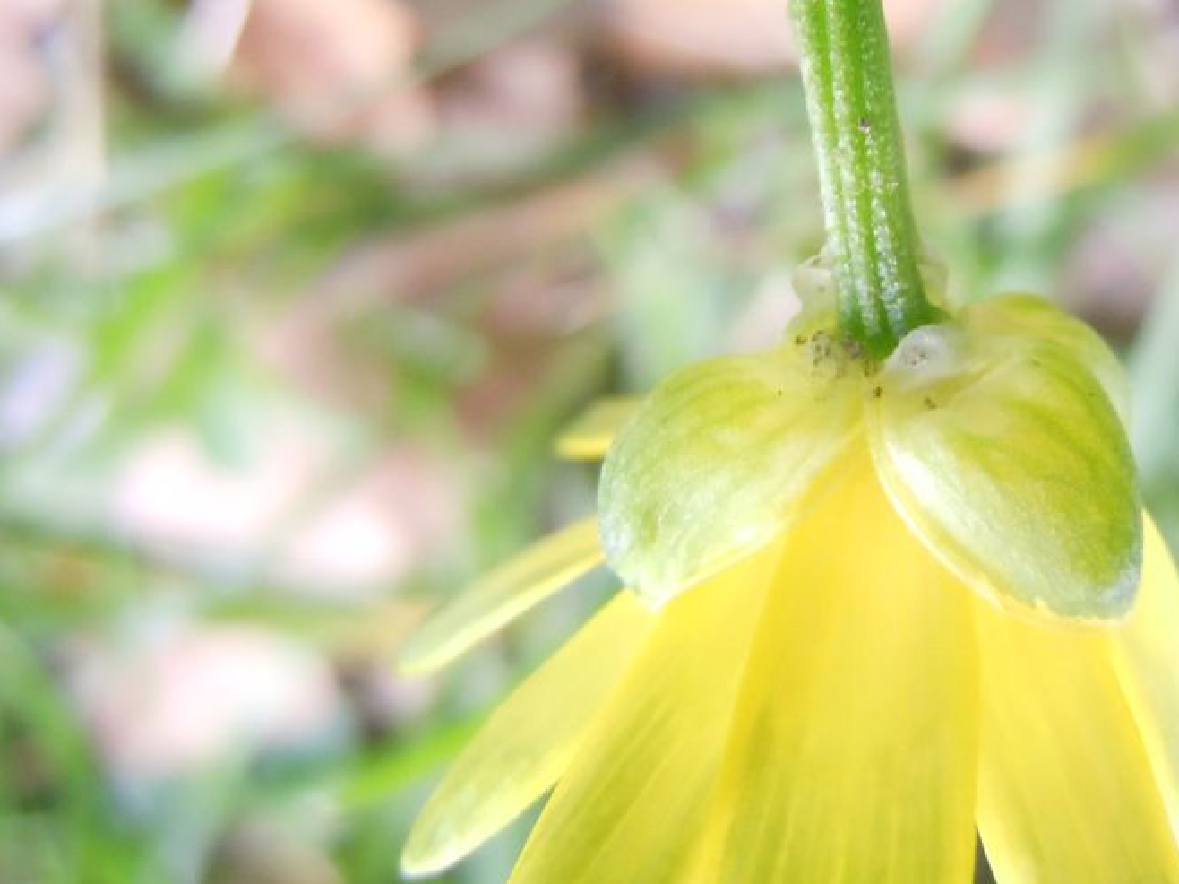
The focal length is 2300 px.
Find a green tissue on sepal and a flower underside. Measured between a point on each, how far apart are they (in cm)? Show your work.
Green tissue on sepal: pixel (1013, 459), depth ≈ 4.8 cm
Flower underside: pixel (930, 445), depth ≈ 4.8 cm
Gap across the image ≈ 0.2 cm
Depth gap = 4.8 - 4.8 = 0.0 cm
Straight-line distance = √(gap across the image² + depth gap²) = √(0.2² + 0.0²) = 0.2 cm
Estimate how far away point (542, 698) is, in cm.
5.1
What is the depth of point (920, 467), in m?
0.05
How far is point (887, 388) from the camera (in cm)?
4.9
